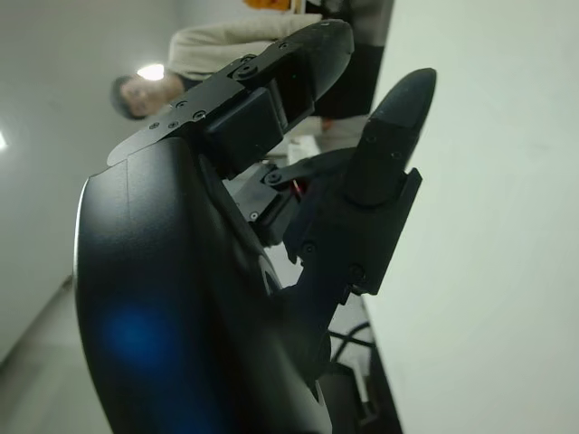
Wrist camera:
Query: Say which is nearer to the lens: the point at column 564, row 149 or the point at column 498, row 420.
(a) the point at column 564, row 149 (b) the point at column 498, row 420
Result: (a)
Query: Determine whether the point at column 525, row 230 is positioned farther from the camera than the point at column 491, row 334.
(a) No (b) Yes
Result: (a)
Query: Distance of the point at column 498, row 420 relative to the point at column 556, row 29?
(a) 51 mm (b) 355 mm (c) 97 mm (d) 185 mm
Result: (b)
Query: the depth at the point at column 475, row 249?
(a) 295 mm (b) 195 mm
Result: (a)
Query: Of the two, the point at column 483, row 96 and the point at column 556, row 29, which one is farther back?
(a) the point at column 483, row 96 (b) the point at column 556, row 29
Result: (a)
